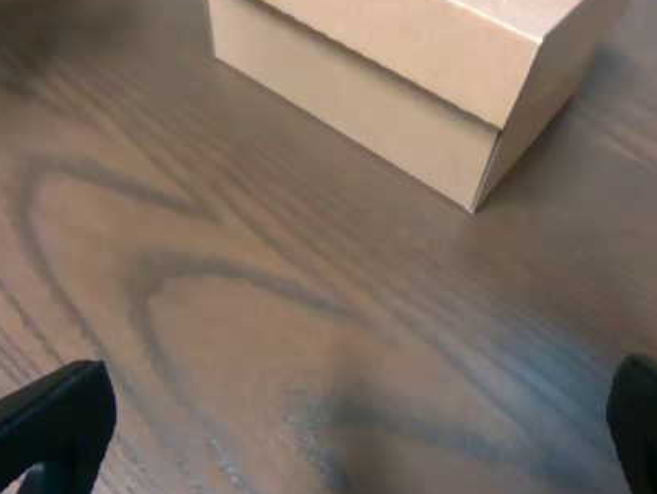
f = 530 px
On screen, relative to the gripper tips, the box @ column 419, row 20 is higher.
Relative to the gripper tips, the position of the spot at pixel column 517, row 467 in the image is lower.
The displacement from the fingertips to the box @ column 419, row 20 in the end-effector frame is 25 millimeters to the right, 50 millimeters up and 153 millimeters forward.
